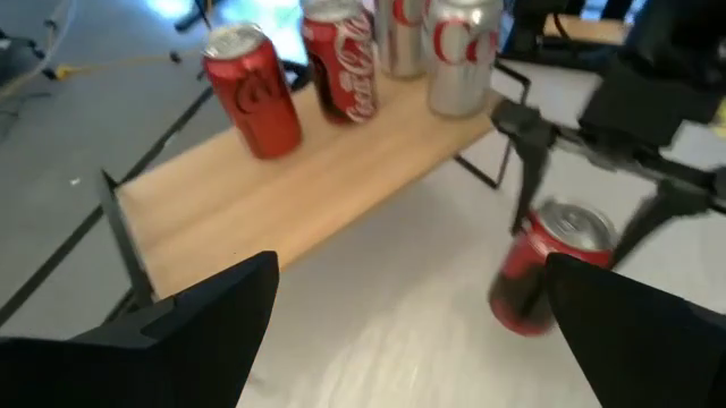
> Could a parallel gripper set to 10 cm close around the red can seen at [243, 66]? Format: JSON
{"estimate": true}
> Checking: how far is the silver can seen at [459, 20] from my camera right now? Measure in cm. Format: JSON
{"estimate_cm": 31.0}
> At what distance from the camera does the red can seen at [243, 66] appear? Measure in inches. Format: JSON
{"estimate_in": 11.6}
